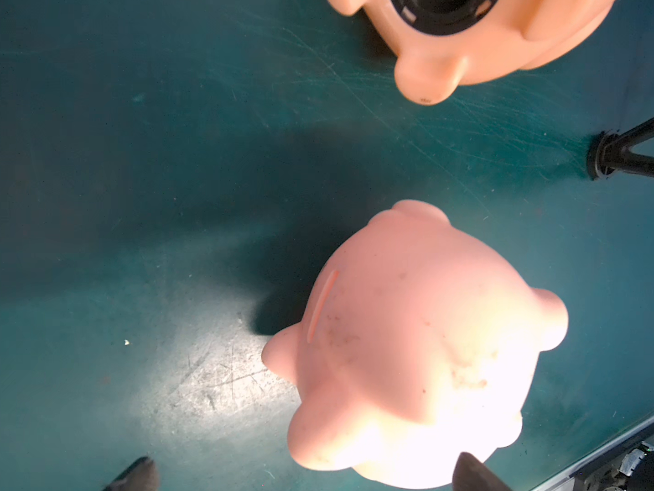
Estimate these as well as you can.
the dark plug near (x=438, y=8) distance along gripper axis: 9 cm
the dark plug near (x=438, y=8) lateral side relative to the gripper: Right
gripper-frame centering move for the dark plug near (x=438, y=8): Right 5 cm / up 12 cm
